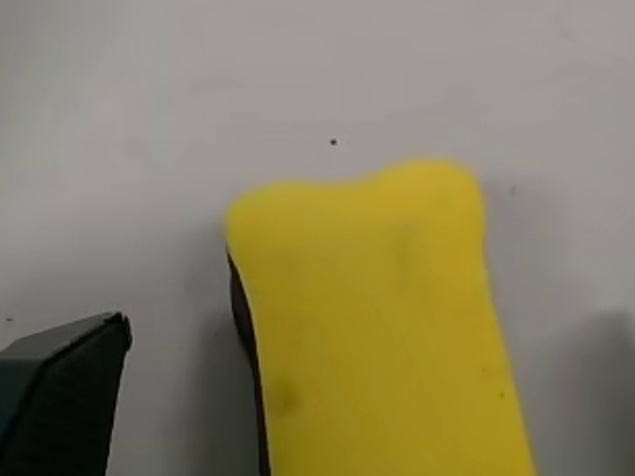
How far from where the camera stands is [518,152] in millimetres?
130

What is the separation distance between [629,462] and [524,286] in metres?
0.028

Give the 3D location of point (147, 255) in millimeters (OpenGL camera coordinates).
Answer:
(-26, -3, -123)

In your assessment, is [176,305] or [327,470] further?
[176,305]

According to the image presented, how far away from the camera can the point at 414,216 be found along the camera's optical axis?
0.109 meters

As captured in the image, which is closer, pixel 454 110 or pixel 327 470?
pixel 327 470

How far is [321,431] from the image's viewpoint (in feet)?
0.304

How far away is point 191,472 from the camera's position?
107mm

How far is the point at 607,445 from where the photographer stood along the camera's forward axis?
0.349 feet

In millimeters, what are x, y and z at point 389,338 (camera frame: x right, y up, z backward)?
(9, -12, -99)

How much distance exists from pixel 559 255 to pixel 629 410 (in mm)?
25

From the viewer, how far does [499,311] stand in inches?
4.61

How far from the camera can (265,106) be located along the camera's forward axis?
13.7cm

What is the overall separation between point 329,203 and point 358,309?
0.64 inches

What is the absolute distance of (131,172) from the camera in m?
0.130

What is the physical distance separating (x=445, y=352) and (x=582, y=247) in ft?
0.115

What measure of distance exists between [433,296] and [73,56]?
0.080m

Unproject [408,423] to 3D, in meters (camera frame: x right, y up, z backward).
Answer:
(0.010, -0.021, -0.093)

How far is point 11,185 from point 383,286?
0.064m

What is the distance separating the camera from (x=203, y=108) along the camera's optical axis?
137 mm
